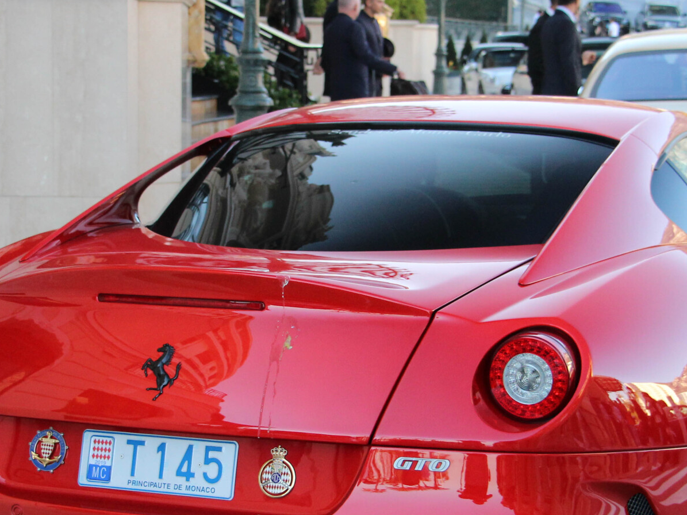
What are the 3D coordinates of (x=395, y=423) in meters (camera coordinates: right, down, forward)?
(0.10, 0.31, 2.66)

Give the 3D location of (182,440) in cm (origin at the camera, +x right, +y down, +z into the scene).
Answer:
(-32, 36, 278)

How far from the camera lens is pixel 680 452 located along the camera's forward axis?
283cm

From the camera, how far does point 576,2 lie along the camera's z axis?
40.9 ft

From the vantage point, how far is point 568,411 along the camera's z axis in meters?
2.66

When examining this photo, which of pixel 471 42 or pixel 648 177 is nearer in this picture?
pixel 648 177

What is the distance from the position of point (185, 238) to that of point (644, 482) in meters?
1.39

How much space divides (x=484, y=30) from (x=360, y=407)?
6806cm

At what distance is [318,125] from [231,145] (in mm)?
258

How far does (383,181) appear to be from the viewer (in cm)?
354

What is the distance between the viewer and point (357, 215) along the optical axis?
3.40m

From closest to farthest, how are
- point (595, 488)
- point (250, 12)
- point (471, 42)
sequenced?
1. point (595, 488)
2. point (250, 12)
3. point (471, 42)

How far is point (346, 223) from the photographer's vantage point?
3.37 meters

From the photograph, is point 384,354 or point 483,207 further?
point 483,207

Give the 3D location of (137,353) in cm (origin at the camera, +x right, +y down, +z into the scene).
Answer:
(-41, 19, 286)

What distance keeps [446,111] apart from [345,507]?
155 cm

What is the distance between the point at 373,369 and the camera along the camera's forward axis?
8.89 ft

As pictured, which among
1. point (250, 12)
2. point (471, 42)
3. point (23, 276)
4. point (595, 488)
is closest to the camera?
point (595, 488)

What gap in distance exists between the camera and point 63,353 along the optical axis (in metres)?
2.93

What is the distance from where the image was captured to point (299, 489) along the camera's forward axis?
2.69m

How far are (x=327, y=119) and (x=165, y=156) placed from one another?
281 inches

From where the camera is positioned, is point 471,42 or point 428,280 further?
point 471,42

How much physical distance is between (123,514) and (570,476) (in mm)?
874
